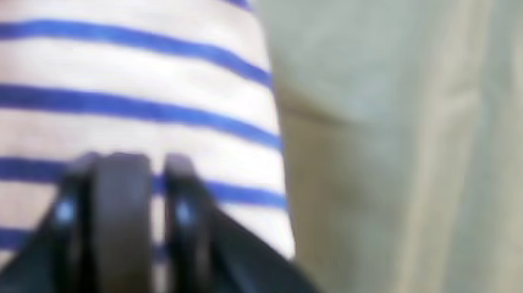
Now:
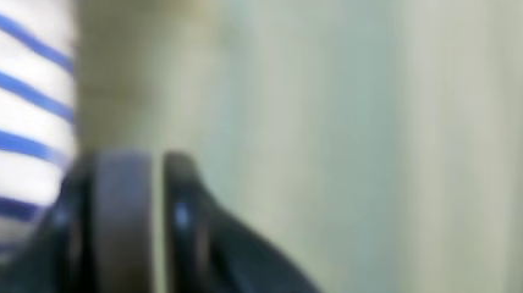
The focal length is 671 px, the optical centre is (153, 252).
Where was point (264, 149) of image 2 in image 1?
[514, 208]
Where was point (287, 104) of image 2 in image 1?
out of view
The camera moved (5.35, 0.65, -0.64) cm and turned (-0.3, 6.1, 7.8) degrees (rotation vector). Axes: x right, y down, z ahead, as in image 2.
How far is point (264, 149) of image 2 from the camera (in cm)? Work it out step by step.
Same point in image 1: (514, 208)
Lens distortion: small
Corrected for the turn = (514, 208) rotated by (0.3, -6.1, -7.8) degrees = (418, 165)
Parallax in x = 418 - 264 = 154 px
Pixels from centre = 418 - 153 = 265 px
Depth = (focal length * move right - pixels from centre * move ahead) / parallax = (671 * 5.35 - 265 * (-0.64)) / 154 = (3589.85 - (-169.6)) / 154 = 3759.45 / 154 = 24.4 cm
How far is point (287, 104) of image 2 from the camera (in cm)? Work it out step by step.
Same point in image 1: out of view, so can't triangulate
Depth by eye ~ 24.8 cm
